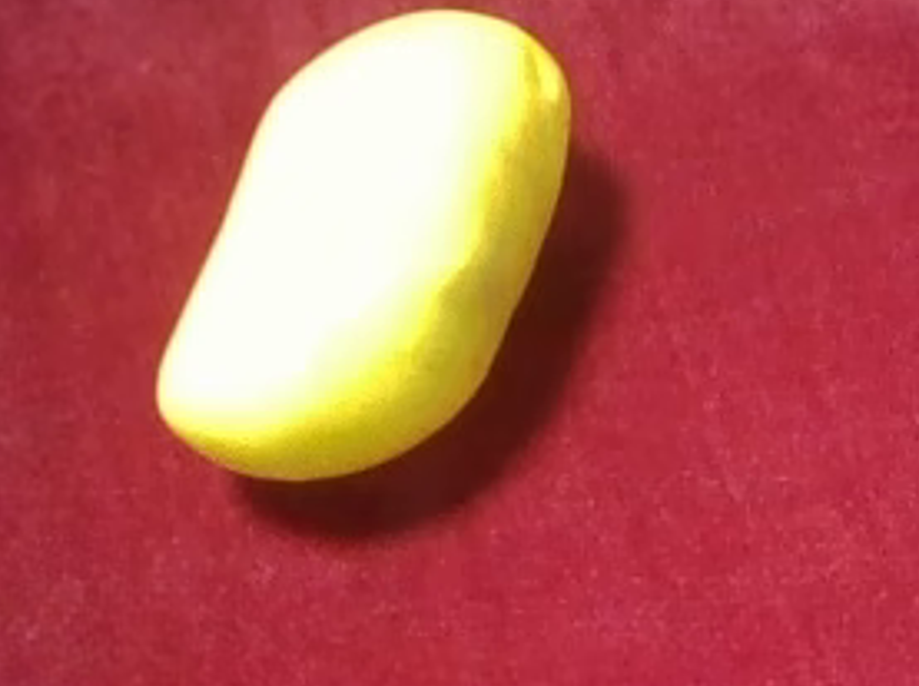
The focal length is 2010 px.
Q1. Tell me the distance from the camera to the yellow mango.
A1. Its depth is about 405 millimetres.

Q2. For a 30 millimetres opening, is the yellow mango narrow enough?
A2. No

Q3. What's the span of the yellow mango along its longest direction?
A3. Estimated 110 millimetres.

